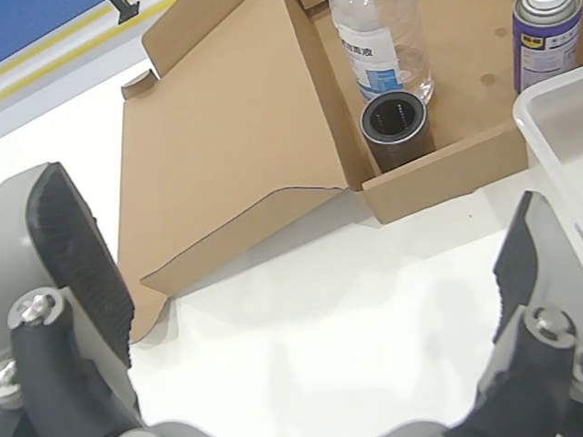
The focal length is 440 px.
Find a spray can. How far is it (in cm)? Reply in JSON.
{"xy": [547, 14], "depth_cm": 28.8}
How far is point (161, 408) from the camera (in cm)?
36.4
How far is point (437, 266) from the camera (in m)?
0.33
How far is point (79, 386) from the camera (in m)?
0.07
